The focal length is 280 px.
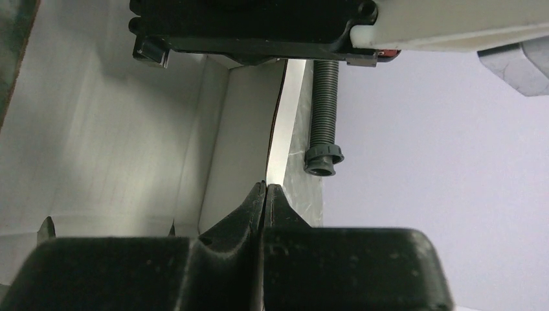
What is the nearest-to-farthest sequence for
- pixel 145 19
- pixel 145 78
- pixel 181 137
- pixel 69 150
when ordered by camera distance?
pixel 145 19, pixel 69 150, pixel 145 78, pixel 181 137

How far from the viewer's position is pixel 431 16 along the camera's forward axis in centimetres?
7.2

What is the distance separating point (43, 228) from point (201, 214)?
0.281 ft

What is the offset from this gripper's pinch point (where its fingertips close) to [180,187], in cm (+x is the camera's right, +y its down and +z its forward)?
(-5.9, 0.3, 3.4)

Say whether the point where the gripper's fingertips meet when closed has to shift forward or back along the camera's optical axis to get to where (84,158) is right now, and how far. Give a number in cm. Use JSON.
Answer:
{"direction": "back", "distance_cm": 2.1}

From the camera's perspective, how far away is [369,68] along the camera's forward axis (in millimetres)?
549

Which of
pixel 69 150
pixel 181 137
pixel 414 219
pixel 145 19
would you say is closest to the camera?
pixel 145 19

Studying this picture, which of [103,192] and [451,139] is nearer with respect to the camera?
[103,192]

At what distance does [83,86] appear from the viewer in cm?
12.5

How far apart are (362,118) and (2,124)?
0.561 metres

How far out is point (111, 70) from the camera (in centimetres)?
13.8

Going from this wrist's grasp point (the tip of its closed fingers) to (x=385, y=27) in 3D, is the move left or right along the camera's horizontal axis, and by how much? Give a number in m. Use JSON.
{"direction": "right", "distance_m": 0.035}

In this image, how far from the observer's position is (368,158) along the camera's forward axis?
610mm

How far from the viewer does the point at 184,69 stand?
0.602ft

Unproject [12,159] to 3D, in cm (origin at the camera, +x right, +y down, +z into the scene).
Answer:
(-9.9, 0.2, 10.3)

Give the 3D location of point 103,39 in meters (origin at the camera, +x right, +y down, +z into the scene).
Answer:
(-0.084, -0.055, 0.134)

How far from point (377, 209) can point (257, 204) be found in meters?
0.590

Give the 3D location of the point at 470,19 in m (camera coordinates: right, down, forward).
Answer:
(0.048, -0.034, 0.069)

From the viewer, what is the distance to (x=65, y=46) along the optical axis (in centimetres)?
11.8

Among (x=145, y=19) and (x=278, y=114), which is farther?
(x=278, y=114)

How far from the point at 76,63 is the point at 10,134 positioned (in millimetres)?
39

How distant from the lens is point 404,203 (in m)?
0.613

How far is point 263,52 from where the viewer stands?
9.4 cm

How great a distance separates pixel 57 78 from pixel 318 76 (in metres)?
0.465

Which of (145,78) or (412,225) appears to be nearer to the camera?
(145,78)

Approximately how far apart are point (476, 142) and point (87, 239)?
0.629 meters

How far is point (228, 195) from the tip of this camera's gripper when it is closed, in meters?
0.030
